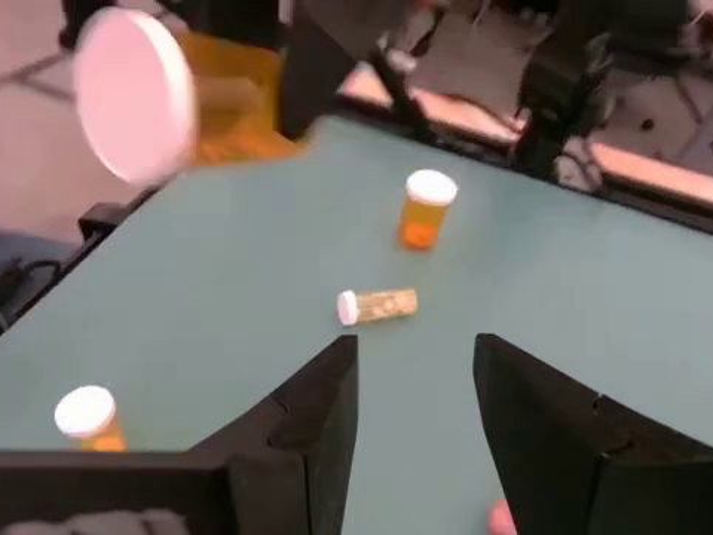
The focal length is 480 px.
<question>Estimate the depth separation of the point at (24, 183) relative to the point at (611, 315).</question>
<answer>Something like 1249 mm.</answer>
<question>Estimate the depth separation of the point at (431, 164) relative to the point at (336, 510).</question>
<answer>Something like 493 mm.</answer>
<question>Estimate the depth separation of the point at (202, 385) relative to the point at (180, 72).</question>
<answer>Something like 214 mm.</answer>
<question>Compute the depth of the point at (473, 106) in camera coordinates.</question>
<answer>Approximately 702 mm.</answer>
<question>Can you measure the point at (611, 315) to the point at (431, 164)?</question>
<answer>Around 260 mm, point to point.</answer>
